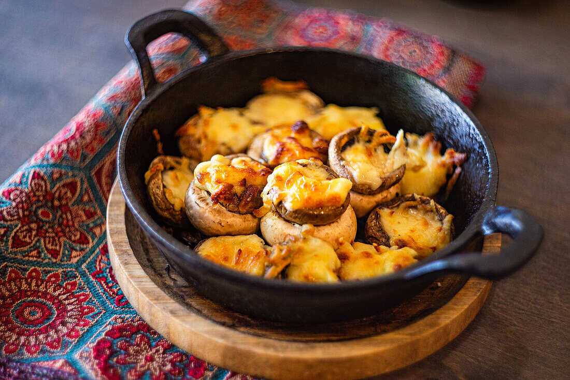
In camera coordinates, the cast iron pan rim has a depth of 283 mm.
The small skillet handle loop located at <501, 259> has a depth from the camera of 274 mm.
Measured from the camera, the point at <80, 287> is 370 mm away.
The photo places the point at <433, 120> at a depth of 401 mm.
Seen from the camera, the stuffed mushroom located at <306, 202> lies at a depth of 319 mm.
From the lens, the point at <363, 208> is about 363 mm away.
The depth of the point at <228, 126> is 401 mm.
